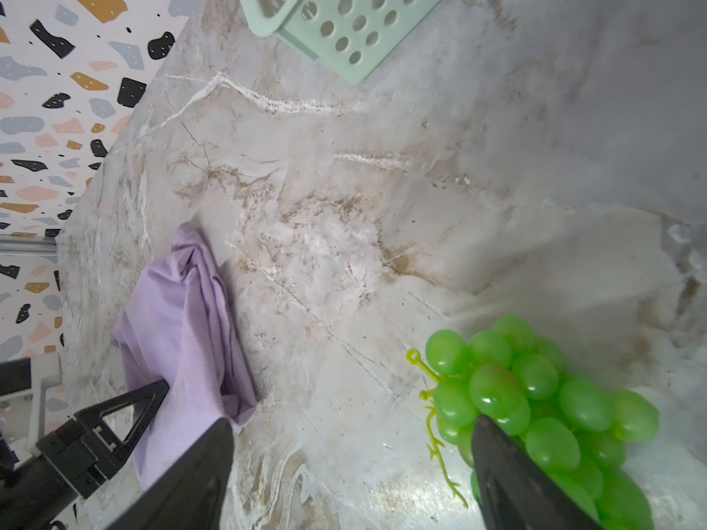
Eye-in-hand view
Suppose you drive the end effector forward by 0.29 m. Would you still come up short of the pale green basket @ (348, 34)? -> No.
Per the end effector's camera, does it need to go up or down to point at the pale green basket? -> Up.
left or right of the gripper, the cloth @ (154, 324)? -> Left.
how far do the fingers have to go forward to get to the cloth
(in m) -> Approximately 0.233 m.
